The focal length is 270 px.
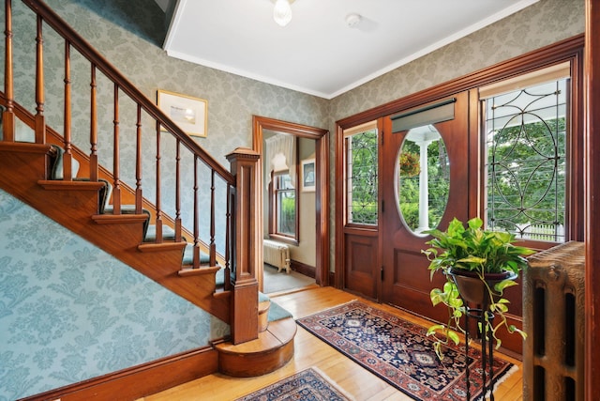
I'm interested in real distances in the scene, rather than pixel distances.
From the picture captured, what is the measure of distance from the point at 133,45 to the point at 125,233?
1920 mm

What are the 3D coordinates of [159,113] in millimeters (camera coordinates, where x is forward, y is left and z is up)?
(1655, 865, 538)

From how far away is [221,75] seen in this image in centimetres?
293

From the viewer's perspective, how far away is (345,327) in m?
2.49

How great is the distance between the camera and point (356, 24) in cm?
224

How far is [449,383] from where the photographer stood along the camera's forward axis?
5.58 feet

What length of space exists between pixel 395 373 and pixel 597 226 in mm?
1707

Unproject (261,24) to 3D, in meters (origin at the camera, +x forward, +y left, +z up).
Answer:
(2.27, 0.33, 1.49)

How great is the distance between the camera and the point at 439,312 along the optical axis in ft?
8.30

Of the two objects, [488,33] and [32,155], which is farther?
[488,33]

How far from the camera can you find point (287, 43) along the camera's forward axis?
2.54 m

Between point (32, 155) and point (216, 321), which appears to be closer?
point (32, 155)

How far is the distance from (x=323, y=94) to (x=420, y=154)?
1.63m

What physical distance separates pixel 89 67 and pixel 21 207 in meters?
1.55

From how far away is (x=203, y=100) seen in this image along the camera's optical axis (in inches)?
110

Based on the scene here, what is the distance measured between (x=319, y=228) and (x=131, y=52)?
282cm

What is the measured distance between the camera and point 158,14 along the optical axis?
2604 millimetres

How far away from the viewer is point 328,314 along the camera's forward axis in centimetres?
278

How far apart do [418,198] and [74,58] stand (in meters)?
3.35

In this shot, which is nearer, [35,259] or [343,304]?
[35,259]

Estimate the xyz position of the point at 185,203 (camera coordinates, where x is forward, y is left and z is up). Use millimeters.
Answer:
(2678, 1147, -28)

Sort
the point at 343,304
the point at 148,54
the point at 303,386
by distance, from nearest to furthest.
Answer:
the point at 303,386, the point at 148,54, the point at 343,304

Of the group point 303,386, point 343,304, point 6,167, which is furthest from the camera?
point 343,304
